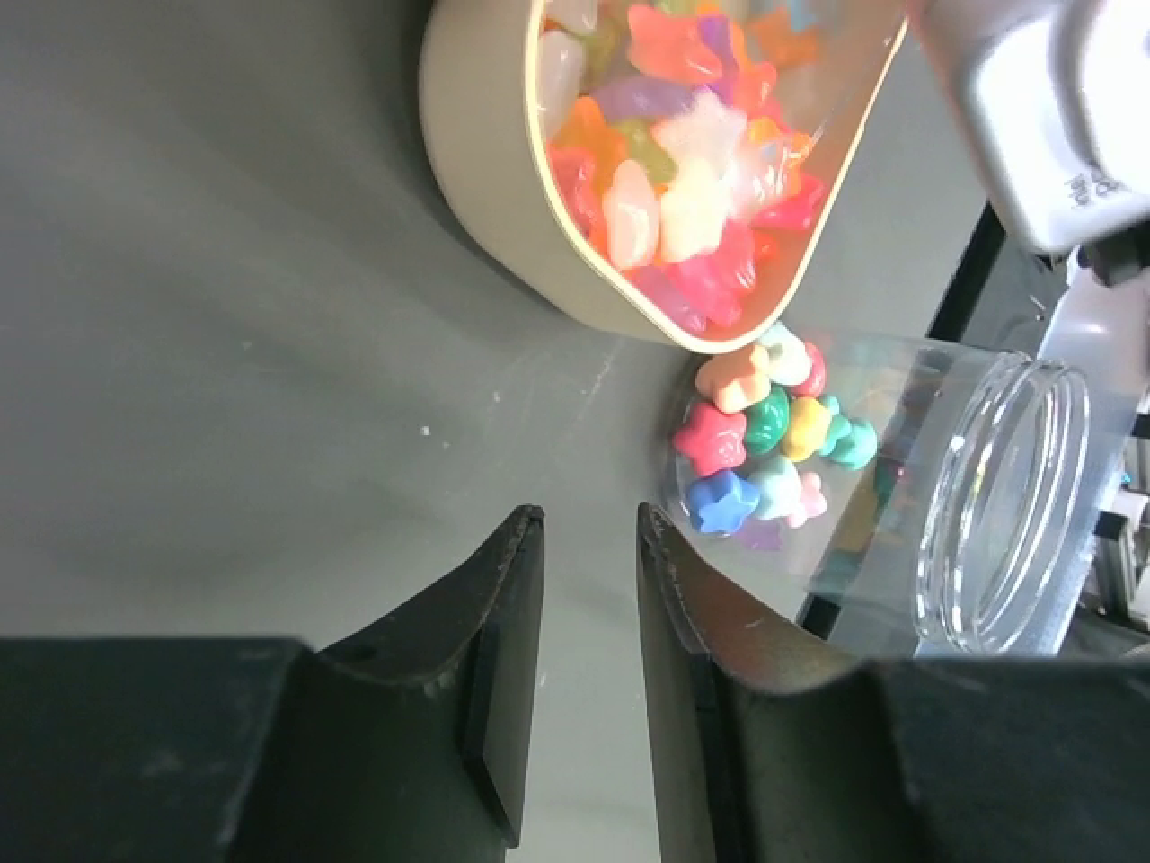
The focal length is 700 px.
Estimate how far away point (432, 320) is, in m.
0.161
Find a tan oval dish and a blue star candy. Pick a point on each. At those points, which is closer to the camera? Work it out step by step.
Tan oval dish: at (480, 44), depth ≈ 12.3 cm
Blue star candy: at (721, 502), depth ≈ 22.3 cm
Depths: 12.3 < 22.3
Closer: tan oval dish
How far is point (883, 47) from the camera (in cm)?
19.0
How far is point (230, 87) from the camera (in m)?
0.123
